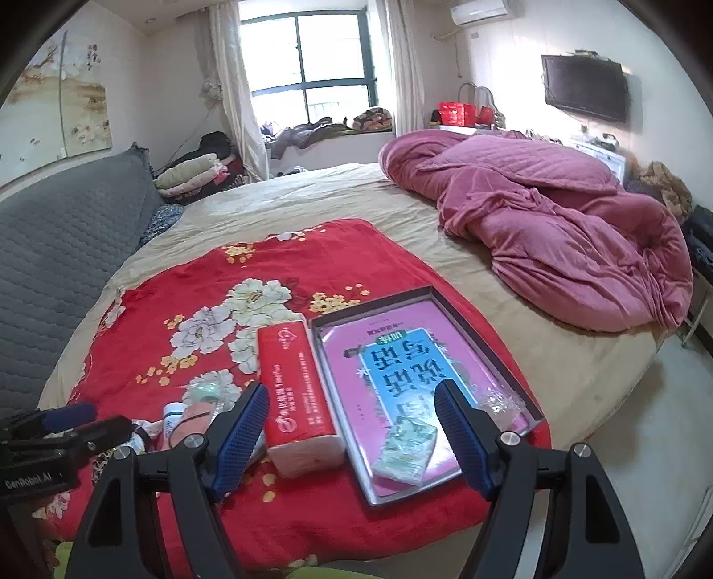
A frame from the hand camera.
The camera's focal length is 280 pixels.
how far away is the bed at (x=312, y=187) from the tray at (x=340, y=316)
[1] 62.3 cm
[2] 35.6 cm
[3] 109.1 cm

3

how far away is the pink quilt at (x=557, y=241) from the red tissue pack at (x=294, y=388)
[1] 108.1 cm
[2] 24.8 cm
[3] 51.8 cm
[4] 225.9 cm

3

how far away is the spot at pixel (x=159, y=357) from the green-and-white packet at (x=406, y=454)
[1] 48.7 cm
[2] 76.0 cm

1

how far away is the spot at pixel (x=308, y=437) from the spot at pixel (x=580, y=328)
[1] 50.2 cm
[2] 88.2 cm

1

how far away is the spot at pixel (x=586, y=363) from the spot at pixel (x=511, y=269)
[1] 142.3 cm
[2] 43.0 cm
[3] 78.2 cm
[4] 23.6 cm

4

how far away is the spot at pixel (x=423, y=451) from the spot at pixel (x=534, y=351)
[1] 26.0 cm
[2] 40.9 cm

1

